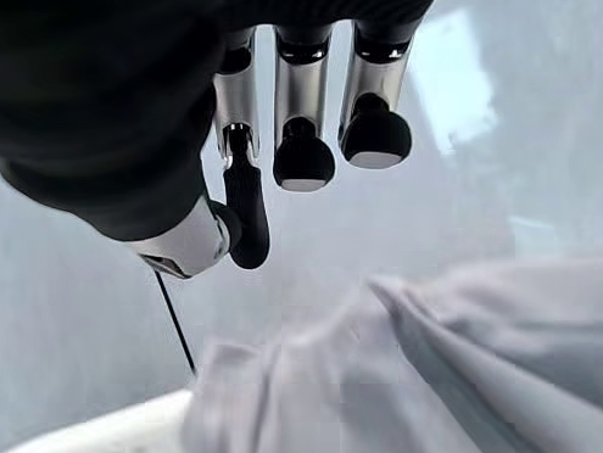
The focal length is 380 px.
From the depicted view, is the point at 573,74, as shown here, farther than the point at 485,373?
Yes

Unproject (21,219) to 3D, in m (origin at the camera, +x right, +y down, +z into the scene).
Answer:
(-0.349, -0.009, 0.446)

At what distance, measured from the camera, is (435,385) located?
17.6 cm

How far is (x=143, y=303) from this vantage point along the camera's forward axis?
1.400 feet

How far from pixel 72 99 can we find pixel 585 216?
16.81 inches

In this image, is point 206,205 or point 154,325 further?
point 154,325

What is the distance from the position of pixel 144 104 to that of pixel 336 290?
360 millimetres

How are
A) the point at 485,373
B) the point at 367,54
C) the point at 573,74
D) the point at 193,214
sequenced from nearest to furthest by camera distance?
1. the point at 193,214
2. the point at 367,54
3. the point at 485,373
4. the point at 573,74

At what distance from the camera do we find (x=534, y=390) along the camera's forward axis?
0.158 meters

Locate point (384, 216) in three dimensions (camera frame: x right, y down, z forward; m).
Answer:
(0.081, -0.011, 0.393)

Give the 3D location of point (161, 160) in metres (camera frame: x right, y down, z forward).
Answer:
(-0.023, -0.011, 0.061)

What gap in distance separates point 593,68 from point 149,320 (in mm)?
505

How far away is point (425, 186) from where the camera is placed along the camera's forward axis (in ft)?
1.274

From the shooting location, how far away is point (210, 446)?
0.179 metres

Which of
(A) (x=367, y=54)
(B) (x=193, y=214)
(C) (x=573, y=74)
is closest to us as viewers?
(B) (x=193, y=214)

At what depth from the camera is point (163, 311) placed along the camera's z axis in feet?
1.386

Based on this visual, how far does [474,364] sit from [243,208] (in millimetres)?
120

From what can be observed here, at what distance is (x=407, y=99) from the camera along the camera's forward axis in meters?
0.393

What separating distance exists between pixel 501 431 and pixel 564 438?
0.020m

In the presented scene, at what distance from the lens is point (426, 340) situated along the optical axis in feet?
0.614

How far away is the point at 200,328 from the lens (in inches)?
16.42

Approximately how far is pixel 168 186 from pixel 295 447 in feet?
0.490

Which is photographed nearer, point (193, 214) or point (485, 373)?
point (193, 214)
